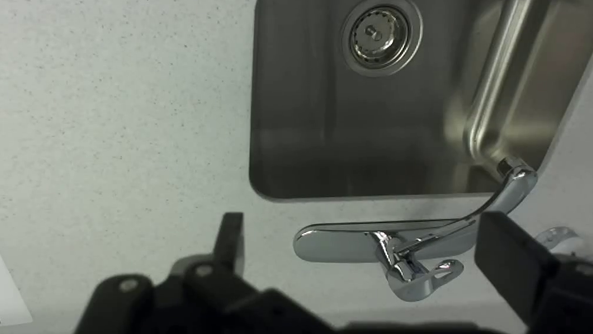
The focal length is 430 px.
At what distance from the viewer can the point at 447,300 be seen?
0.701m

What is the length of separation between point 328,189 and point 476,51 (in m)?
0.290

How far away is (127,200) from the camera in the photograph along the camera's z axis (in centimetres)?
49.9

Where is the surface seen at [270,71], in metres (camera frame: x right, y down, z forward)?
(-0.036, -0.129, 0.585)

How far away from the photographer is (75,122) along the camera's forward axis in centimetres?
43.7

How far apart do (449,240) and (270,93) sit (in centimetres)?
31.8

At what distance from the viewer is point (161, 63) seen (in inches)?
16.46

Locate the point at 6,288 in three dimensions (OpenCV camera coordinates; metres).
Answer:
(-0.375, 0.158, 0.541)

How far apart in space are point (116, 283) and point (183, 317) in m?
0.019

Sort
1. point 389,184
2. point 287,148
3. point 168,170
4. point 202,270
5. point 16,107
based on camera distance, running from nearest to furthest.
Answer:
point 202,270, point 16,107, point 168,170, point 389,184, point 287,148

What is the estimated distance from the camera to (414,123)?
0.674m

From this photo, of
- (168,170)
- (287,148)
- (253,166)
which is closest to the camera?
(168,170)

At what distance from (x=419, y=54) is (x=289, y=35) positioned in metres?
0.192

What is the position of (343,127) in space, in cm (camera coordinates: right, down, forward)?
(7.0, -6.0, 65.8)

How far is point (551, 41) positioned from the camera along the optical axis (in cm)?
56.5

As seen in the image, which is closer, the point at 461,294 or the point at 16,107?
the point at 16,107

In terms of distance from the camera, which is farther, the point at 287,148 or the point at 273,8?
the point at 287,148

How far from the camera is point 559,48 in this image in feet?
1.816

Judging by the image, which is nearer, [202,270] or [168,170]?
[202,270]

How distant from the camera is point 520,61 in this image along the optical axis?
61.1cm

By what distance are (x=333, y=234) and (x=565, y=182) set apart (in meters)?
0.315

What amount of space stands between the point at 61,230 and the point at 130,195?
100mm

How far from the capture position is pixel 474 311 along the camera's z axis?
720mm
